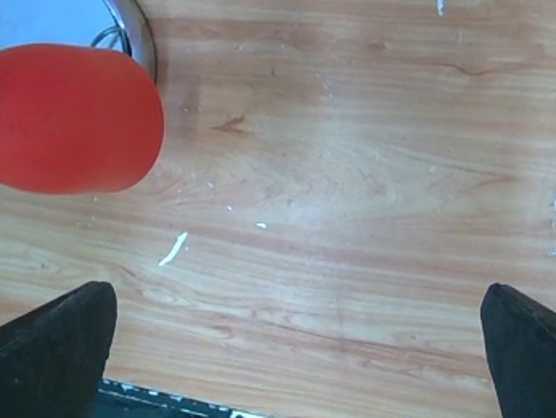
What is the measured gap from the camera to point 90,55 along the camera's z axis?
33.2 cm

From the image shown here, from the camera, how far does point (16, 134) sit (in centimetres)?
29.0

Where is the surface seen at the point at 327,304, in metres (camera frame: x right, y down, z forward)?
(0.034, 0.065, 0.422)

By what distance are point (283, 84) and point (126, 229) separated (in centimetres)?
16.1

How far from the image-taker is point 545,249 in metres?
0.368

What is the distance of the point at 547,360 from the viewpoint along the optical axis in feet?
0.346

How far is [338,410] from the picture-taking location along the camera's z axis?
0.427 metres

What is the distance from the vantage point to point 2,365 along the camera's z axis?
102 millimetres

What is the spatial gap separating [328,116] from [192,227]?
0.417 feet

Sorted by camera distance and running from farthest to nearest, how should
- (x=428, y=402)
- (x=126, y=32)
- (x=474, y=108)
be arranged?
(x=126, y=32) → (x=428, y=402) → (x=474, y=108)

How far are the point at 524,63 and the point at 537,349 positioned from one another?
0.292 m

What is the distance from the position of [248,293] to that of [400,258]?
112mm

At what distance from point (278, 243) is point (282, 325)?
5.8 centimetres

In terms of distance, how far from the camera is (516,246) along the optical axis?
1.228ft

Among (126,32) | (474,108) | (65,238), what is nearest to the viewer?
(474,108)

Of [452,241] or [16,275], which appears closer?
[452,241]

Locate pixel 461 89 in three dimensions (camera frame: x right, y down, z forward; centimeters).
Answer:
(11.3, -7.3, 37.6)

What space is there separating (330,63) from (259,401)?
0.787 ft

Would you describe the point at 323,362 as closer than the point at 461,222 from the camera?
No

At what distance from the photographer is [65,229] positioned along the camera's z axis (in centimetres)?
49.1

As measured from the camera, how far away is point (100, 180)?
340 mm

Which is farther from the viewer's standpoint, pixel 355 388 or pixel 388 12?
pixel 355 388

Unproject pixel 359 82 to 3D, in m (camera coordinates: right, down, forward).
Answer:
(0.052, -0.080, 0.399)
